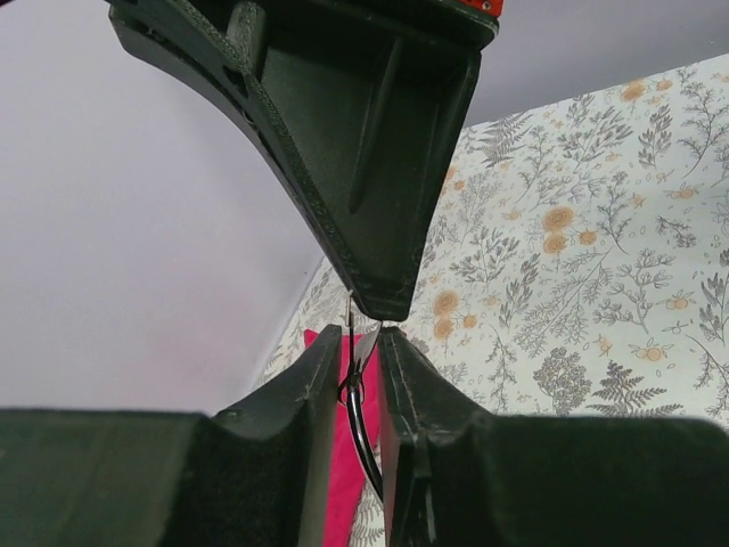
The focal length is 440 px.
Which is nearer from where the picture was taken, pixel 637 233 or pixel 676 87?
pixel 637 233

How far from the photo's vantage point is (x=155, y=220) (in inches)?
27.61

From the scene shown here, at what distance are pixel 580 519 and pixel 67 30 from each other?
815 mm

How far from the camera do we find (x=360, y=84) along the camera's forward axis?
12.4 cm

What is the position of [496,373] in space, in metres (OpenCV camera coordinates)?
(0.147, 0.107, 0.504)

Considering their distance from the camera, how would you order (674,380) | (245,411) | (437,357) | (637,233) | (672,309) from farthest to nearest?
(437,357), (637,233), (672,309), (674,380), (245,411)

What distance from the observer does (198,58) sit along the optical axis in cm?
11.7

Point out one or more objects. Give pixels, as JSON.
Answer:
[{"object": "keyring", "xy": [361, 423]}]

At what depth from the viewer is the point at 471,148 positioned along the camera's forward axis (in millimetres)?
784

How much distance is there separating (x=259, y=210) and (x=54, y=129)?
1.083 feet

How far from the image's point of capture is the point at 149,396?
697mm

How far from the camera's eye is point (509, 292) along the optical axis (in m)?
0.556

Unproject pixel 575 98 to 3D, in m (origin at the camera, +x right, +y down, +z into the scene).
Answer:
(0.324, -0.282, 0.683)

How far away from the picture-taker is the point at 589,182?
573 millimetres

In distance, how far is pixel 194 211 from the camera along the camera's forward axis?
0.744m

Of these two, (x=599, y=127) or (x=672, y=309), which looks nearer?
(x=672, y=309)

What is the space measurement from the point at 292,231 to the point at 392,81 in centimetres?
77.6

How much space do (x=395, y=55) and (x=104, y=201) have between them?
668 millimetres
